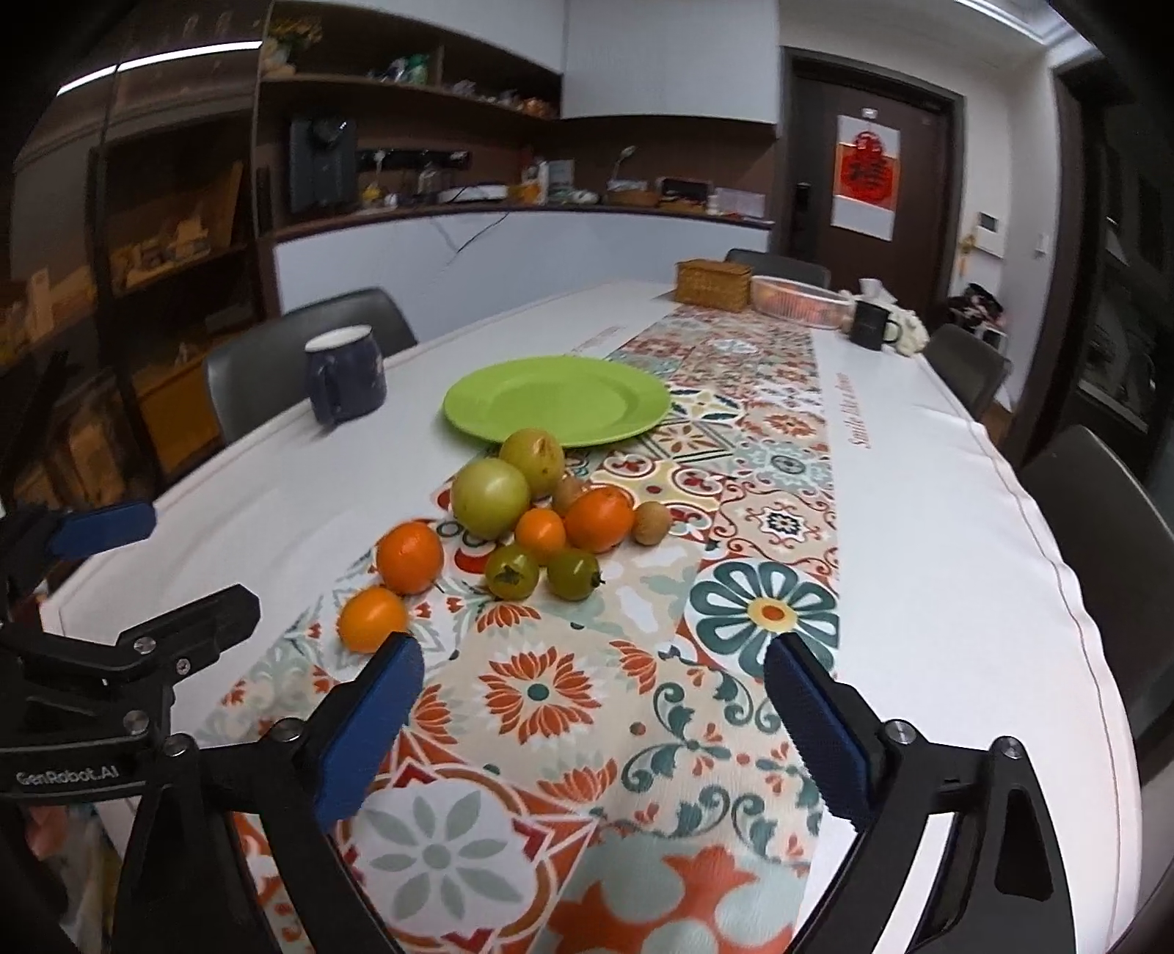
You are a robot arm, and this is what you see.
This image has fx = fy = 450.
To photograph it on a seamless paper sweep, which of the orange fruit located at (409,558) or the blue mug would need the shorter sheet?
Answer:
the orange fruit
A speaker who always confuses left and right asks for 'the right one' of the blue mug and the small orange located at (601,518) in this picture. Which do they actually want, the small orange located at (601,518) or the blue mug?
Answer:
the blue mug
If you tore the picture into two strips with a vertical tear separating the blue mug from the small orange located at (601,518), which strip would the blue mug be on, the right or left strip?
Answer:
left
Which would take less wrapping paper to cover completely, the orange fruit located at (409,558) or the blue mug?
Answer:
the orange fruit
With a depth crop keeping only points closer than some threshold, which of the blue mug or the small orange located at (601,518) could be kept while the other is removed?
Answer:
the small orange
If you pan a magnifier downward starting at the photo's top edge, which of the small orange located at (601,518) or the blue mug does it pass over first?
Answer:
the blue mug
